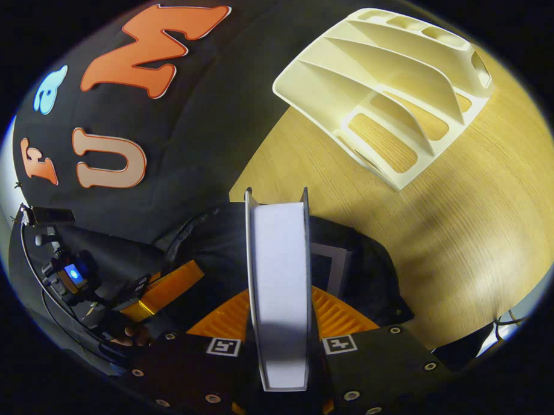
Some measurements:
Operator: Out of pixel [117, 169] and pixel [313, 311], which one is the farther away?
Robot: Pixel [117, 169]
Operator: Range to pixel [395, 222]? Roughly is fine.
Robot: 249 millimetres
Operator: What distance is pixel [372, 335] from the camera at? Roughly is fine.
Robot: 60 millimetres
